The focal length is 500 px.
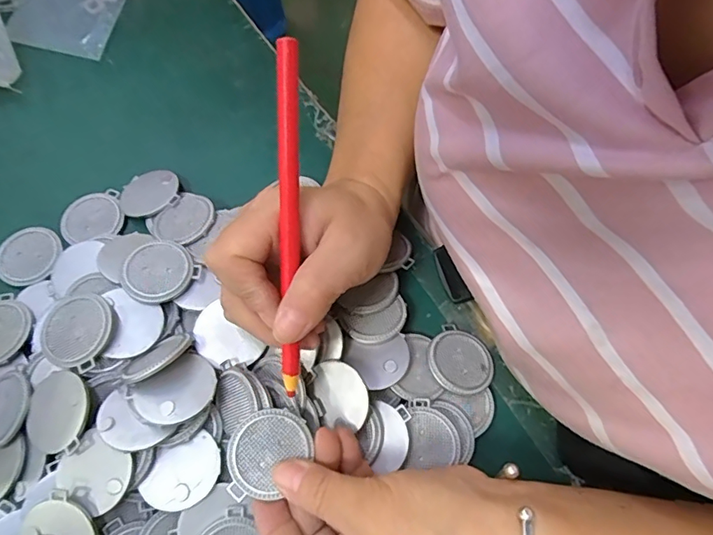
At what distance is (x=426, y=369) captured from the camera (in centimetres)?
29.0

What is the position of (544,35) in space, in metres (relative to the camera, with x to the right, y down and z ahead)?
(0.065, -0.080, 0.171)

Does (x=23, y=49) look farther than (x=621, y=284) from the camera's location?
Yes

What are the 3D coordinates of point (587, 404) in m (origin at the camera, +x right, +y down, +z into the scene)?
(0.097, 0.057, 0.208)

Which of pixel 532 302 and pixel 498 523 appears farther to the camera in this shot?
pixel 532 302

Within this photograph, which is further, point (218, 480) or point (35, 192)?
point (35, 192)

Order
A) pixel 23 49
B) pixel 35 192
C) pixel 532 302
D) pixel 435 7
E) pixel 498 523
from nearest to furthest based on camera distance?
pixel 498 523, pixel 532 302, pixel 435 7, pixel 35 192, pixel 23 49

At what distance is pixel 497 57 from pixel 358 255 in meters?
0.10

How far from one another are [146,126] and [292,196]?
0.664 ft

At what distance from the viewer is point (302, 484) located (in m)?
0.23

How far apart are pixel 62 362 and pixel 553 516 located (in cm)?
24.9

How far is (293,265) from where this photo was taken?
0.743 ft

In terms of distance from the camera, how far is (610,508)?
214 mm

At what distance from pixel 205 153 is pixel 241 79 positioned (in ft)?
0.24

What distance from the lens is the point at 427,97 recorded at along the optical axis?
9.67 inches

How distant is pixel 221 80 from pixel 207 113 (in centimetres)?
3.1

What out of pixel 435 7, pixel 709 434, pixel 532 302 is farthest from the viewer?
pixel 435 7

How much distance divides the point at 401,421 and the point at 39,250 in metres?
0.26

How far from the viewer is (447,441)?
0.876 feet

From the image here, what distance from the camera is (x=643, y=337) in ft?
0.60

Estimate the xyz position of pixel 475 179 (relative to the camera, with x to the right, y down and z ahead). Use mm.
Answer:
(53, -39, 221)

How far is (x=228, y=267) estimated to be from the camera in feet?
0.70

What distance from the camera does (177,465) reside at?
25.4 centimetres
